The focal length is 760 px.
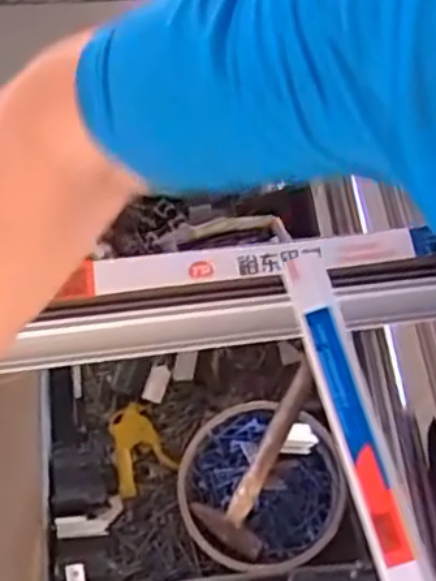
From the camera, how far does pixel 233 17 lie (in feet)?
1.066

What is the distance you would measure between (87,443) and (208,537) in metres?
0.203

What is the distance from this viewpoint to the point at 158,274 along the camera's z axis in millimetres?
533

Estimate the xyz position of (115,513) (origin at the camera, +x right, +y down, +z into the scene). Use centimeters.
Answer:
(-13.1, 28.6, 98.9)

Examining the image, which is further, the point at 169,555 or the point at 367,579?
the point at 169,555

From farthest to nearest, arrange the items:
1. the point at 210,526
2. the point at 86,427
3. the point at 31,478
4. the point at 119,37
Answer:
the point at 31,478 → the point at 86,427 → the point at 210,526 → the point at 119,37

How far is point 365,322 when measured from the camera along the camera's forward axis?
58.7 centimetres

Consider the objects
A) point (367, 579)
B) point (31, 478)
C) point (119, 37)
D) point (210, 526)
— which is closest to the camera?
point (119, 37)

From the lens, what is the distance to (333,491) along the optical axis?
0.945 meters

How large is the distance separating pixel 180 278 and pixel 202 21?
9.03 inches

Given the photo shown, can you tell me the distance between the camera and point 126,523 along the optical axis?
98.8 centimetres

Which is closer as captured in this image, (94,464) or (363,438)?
(363,438)

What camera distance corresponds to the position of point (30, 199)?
0.417 meters

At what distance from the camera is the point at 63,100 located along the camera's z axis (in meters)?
0.404

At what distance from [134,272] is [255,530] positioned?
20.14 inches

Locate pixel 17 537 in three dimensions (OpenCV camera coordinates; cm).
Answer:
(-36.0, 44.5, 140.2)

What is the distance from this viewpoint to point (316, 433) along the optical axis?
0.948 m

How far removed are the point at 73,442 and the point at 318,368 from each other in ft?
2.044

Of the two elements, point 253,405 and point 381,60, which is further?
point 253,405

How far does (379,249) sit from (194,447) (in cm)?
52.0

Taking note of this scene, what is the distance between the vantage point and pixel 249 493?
91.7cm

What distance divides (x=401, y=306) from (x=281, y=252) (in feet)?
0.365

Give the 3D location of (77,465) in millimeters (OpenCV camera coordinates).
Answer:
(-180, 225, 994)
